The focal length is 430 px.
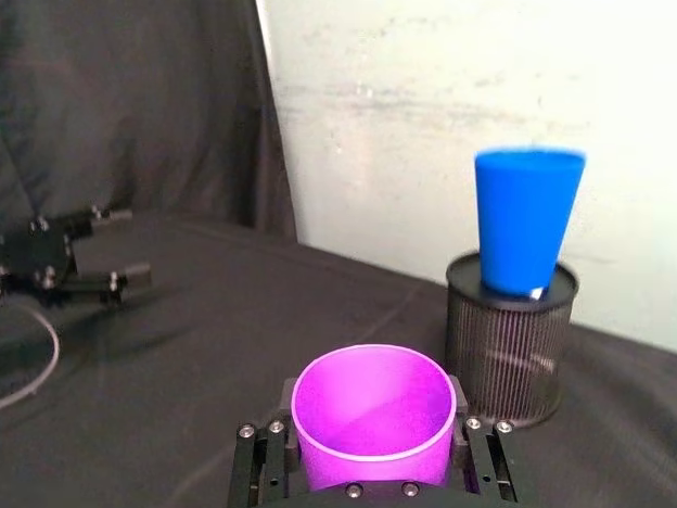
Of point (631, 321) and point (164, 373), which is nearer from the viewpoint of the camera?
point (164, 373)

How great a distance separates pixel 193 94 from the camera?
81.2 centimetres

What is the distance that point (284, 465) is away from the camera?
5.06 inches

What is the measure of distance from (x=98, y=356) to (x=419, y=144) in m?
0.586

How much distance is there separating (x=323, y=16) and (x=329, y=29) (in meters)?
0.025

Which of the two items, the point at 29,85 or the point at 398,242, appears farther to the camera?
the point at 398,242

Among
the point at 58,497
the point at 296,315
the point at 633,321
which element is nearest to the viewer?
the point at 58,497

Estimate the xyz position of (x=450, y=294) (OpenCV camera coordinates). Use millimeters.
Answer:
(76, 28, 289)

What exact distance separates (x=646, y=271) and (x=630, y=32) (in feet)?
1.009

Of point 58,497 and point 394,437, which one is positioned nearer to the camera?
point 394,437

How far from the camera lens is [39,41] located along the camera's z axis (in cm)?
66.3

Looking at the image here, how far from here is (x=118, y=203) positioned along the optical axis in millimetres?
794

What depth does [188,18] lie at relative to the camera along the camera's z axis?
2.547 ft

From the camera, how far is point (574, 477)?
253 millimetres

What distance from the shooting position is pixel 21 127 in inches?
26.40

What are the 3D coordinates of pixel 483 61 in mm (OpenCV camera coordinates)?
(215, -286, 629)

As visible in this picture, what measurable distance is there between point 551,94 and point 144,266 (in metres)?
0.558

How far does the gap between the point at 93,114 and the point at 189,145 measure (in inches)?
6.64

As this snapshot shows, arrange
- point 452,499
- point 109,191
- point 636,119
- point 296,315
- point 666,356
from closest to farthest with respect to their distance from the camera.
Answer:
point 452,499
point 666,356
point 296,315
point 636,119
point 109,191

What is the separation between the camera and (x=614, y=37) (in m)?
0.515

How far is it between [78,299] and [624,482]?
15.27 inches

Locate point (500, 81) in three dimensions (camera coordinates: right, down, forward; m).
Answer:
(0.238, -0.252, 0.622)

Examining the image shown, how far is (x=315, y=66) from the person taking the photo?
0.852 metres
